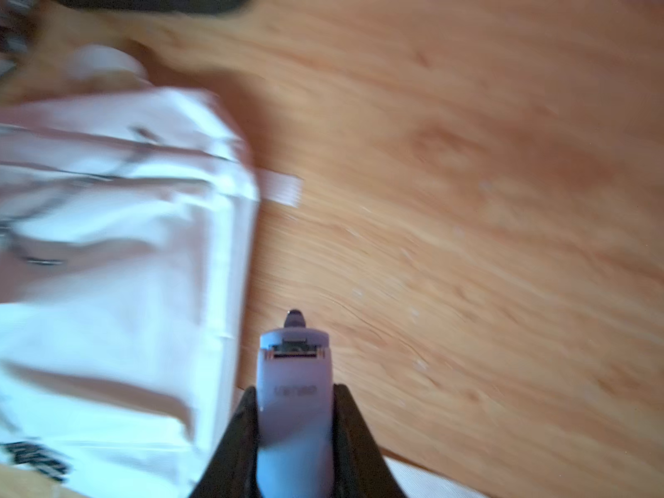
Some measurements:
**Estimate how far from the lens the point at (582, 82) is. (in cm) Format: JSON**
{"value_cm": 25.7}

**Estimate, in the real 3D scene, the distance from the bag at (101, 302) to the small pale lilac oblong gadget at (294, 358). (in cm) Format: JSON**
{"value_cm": 20.7}

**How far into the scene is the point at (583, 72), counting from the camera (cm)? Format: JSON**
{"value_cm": 25.7}

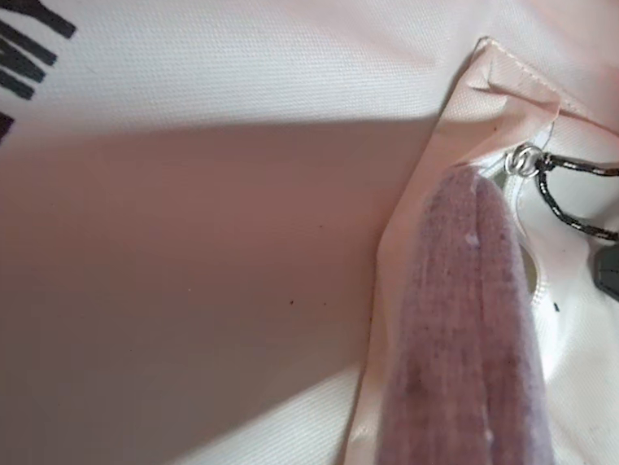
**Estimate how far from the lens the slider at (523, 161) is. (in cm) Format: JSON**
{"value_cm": 18.8}

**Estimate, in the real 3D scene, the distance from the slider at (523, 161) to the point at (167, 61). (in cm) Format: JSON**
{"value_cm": 11.9}

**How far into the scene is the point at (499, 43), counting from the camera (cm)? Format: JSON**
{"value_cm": 20.1}

